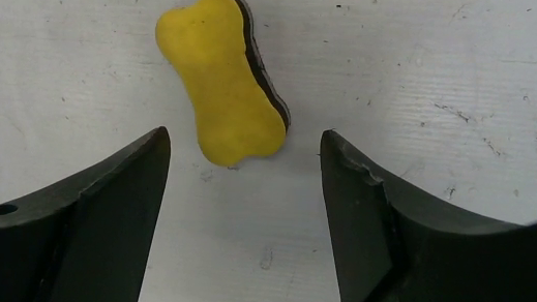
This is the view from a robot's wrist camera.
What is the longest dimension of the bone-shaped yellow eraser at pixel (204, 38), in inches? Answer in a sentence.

Taking its longest dimension, the bone-shaped yellow eraser at pixel (204, 38) measures about 2.7 inches.

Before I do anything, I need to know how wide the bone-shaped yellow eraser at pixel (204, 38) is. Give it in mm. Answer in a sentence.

The true width of the bone-shaped yellow eraser at pixel (204, 38) is 35 millimetres.

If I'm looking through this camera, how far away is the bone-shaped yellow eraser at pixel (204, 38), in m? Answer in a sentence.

Seen from the camera, the bone-shaped yellow eraser at pixel (204, 38) lies at a depth of 0.168 metres.

